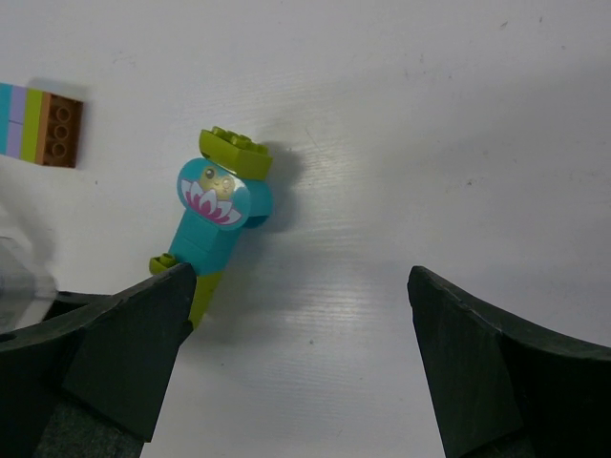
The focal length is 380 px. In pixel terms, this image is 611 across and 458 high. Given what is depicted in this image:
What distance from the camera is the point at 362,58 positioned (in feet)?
0.84

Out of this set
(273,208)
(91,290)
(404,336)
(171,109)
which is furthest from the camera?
(91,290)

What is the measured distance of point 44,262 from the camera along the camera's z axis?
0.37 m

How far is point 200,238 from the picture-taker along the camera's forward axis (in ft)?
0.85

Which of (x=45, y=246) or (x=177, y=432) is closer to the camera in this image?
(x=177, y=432)

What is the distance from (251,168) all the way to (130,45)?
180mm

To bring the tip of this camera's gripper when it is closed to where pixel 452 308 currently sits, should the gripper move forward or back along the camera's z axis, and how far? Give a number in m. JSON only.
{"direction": "back", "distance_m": 0.047}

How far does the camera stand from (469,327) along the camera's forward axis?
9.1 cm

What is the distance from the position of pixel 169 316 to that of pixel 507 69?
9.24 inches

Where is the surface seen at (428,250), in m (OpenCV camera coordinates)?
(0.078, 0.016, 0.252)

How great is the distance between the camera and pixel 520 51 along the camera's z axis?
8.89 inches

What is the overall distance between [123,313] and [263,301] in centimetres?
20.0

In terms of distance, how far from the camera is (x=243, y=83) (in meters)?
0.29

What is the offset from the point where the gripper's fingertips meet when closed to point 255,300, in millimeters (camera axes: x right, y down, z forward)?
(-40, 40, 148)

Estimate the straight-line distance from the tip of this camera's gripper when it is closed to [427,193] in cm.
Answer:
13.5

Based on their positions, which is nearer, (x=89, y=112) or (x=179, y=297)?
(x=179, y=297)

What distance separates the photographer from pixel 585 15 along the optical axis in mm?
214

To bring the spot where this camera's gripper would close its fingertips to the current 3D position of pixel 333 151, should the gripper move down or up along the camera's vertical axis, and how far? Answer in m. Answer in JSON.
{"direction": "up", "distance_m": 0.072}

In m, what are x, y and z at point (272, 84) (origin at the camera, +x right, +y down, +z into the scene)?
(-0.030, -0.106, 0.279)

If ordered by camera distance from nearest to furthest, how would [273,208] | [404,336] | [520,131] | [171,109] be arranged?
1. [520,131]
2. [404,336]
3. [273,208]
4. [171,109]

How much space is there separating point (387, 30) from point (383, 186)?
0.343 feet

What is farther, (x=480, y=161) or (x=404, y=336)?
(x=404, y=336)

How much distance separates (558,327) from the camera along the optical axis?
23.0 cm

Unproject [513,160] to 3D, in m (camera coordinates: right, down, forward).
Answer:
(0.125, -0.041, 0.232)

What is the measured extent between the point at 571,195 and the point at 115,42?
37.1cm

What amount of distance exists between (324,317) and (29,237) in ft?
1.04

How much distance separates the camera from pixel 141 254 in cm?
33.1
